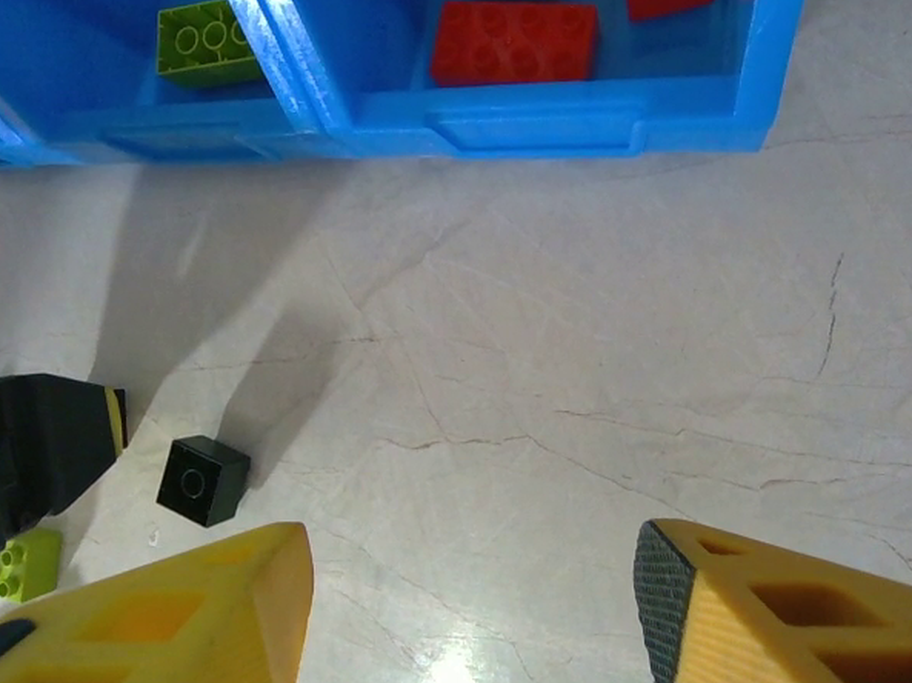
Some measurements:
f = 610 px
Trimming the picture strip by strip from its top, does the black cube @ x=203, y=482 survive longer than the lime-green lego @ x=203, y=48?
Answer: Yes
If the red lego @ x=491, y=40 is nudged a bit to the right in the camera view, does the horizontal gap between it and the lime-green lego @ x=203, y=48 shrink?
Answer: No
If the red lego @ x=491, y=40 tows the lime-green lego @ x=203, y=48 behind it, which way is the pair heading in the image, right or left?
Answer: Right
